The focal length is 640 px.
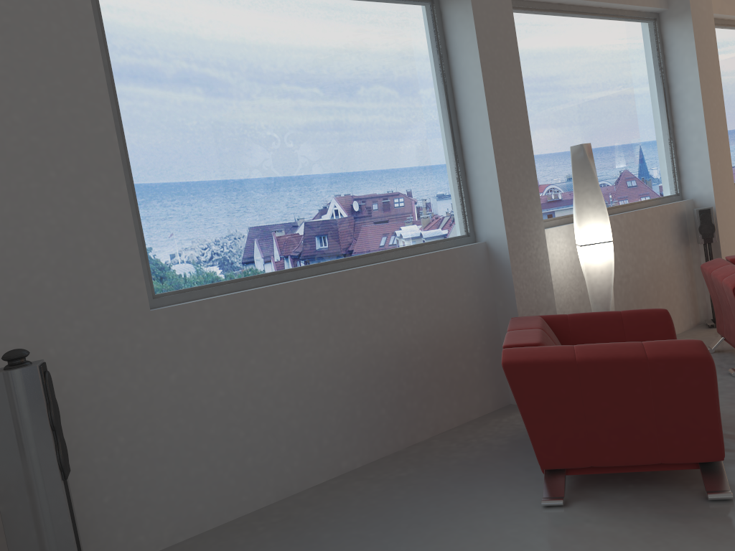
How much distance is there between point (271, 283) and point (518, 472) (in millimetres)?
1737

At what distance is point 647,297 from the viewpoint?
5.65 m

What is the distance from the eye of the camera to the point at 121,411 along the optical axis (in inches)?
124

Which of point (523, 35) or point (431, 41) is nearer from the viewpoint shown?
point (431, 41)

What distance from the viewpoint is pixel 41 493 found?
8.29 ft

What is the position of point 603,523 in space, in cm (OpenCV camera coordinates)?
(103, 108, 277)

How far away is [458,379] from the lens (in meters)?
4.37

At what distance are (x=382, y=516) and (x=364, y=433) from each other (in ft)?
2.59

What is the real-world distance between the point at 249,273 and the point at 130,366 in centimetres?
85

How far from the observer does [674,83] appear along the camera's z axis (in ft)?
19.9

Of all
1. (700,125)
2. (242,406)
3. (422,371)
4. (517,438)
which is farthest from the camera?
(700,125)

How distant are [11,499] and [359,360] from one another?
1997 millimetres

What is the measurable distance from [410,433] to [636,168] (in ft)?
11.2

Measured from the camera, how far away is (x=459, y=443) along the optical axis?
13.2 feet

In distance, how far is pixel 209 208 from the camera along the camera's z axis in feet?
11.7

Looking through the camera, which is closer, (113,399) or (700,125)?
(113,399)

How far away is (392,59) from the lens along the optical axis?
4.30 m

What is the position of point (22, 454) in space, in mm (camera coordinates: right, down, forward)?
(-1357, 705, 2504)

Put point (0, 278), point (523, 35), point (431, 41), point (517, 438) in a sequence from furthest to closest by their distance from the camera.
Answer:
point (523, 35) → point (431, 41) → point (517, 438) → point (0, 278)

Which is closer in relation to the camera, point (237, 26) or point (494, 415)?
point (237, 26)

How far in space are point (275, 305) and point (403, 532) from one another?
4.59ft

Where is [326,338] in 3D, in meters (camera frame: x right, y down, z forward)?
(-0.24, 0.38, 3.80)

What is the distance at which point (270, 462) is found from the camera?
3.57m
